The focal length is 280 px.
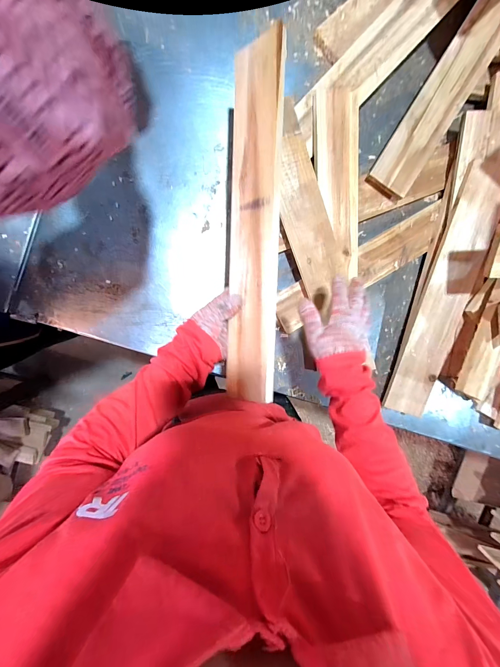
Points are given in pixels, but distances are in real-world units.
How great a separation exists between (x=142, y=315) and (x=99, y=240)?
14.7cm

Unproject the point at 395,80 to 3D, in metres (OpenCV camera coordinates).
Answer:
(0.276, -0.482, 0.538)

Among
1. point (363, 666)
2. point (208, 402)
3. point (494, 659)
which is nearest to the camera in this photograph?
point (363, 666)

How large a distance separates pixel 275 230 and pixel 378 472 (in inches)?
13.38

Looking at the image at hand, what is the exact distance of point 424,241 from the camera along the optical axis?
1.882ft

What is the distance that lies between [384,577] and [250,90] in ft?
1.76

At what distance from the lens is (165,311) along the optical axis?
1.739 feet

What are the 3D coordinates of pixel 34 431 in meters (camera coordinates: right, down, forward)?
(-0.753, 0.342, 0.989)

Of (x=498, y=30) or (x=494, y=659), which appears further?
(x=498, y=30)

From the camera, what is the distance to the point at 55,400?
1.17 metres

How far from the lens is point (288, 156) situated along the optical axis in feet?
1.56

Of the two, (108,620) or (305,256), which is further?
(305,256)

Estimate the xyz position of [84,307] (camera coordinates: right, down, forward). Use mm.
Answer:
(-294, -47, 503)

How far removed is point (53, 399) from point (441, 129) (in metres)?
1.48

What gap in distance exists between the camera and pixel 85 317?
0.51m

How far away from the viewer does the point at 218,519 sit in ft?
0.62

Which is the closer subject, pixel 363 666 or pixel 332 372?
pixel 363 666

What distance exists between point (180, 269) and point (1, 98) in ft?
1.22

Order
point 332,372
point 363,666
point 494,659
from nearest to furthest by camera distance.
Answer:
1. point 363,666
2. point 494,659
3. point 332,372

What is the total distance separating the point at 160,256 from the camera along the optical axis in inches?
20.25

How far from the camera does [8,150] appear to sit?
16.5 cm

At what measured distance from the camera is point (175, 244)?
515 millimetres

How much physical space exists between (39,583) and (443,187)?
0.78 metres
